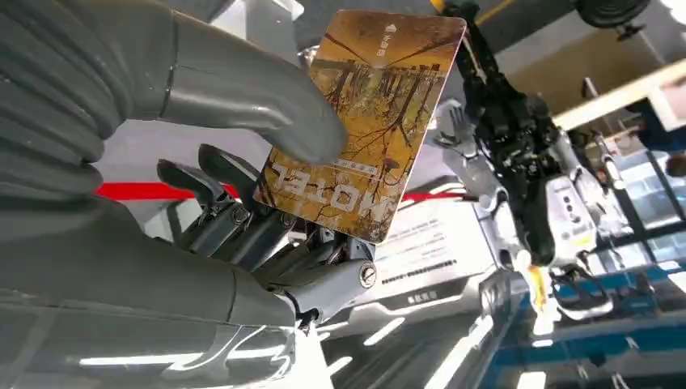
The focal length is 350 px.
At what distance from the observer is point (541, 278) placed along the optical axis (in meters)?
1.631

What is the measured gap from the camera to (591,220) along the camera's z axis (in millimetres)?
1635

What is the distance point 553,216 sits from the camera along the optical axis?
1569 mm

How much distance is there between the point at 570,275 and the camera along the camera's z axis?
1.655 m

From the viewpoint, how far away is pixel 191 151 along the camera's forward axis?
2.540 metres

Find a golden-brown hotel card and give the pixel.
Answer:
(363, 122)

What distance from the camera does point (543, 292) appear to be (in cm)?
163.1

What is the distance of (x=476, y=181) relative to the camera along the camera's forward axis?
1.650 metres
